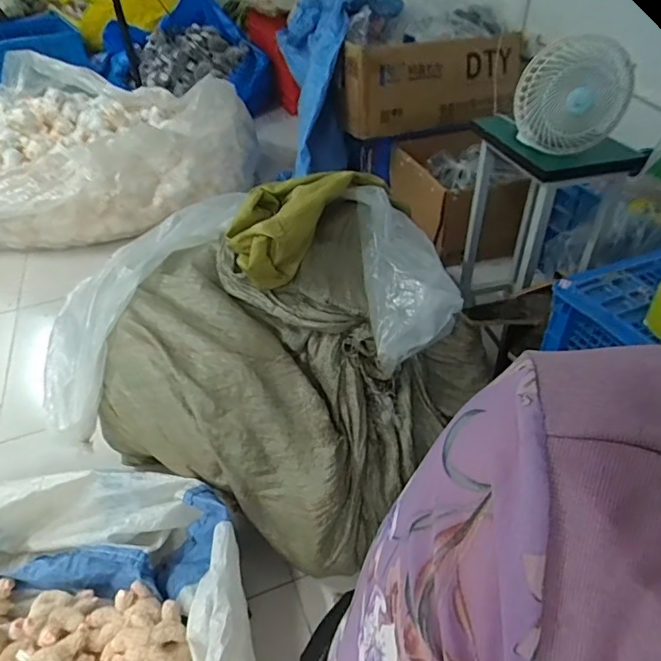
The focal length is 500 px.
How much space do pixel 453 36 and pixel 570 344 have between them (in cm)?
140.1

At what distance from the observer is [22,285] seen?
73.28 inches

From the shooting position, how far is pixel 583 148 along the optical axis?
1034 mm

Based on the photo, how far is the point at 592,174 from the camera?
40.74 inches

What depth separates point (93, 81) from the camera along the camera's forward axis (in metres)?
2.164

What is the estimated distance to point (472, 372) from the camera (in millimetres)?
1062

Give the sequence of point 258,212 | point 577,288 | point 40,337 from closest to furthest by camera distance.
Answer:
point 577,288 < point 258,212 < point 40,337

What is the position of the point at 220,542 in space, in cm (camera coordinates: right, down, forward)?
(-17.6, 34.0, 80.0)

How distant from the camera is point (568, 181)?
1041mm

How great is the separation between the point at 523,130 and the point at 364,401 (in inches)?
25.82

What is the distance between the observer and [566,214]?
1504 millimetres

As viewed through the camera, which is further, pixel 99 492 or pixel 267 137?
pixel 267 137

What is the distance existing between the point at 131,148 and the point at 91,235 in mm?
352

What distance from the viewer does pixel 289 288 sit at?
1.037m

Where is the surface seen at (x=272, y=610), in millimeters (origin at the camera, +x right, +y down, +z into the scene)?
(-110, 530, 945)

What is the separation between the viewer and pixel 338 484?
87.7 centimetres

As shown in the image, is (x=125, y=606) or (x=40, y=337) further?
(x=40, y=337)

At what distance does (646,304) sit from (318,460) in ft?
1.879

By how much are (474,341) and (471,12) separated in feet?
4.433

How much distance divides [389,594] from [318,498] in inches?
26.16

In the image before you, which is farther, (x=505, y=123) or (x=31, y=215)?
(x=31, y=215)

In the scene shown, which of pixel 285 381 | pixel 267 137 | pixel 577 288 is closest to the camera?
pixel 577 288

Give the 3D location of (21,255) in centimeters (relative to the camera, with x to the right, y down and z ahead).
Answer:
(-117.3, -28.6, 189.5)
